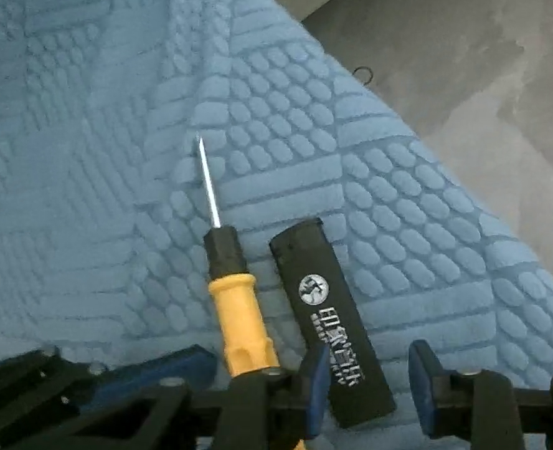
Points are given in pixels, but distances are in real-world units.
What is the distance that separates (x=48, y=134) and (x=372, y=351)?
0.241 meters

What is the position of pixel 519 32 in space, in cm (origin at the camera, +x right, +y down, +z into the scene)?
(38.3, -32.8, 63.9)

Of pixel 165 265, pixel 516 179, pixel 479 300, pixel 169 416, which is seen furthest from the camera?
pixel 516 179

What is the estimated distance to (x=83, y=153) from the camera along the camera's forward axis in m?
0.263

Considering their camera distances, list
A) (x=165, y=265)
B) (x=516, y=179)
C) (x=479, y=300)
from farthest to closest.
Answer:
(x=516, y=179)
(x=165, y=265)
(x=479, y=300)

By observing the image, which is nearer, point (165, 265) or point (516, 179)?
point (165, 265)

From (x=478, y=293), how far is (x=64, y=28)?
291mm

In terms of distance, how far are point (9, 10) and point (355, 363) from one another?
28.2 cm

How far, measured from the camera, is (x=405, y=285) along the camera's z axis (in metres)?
0.194

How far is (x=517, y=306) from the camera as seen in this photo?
0.581ft

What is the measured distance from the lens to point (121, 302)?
0.231 meters

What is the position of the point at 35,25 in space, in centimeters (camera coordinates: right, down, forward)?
(-16.2, -12.7, 25.0)

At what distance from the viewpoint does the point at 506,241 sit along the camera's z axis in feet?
0.608

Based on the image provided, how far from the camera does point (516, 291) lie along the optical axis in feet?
0.585

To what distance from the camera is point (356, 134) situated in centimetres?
21.7

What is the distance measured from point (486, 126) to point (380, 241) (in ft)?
1.727

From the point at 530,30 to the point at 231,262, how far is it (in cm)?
70.0

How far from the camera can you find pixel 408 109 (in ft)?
2.197

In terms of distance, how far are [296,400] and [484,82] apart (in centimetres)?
68.6

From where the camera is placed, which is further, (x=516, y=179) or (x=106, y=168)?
(x=516, y=179)

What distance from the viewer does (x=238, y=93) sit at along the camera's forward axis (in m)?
0.238

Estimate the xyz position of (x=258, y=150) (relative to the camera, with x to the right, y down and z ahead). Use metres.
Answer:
(-0.010, -0.037, 0.228)
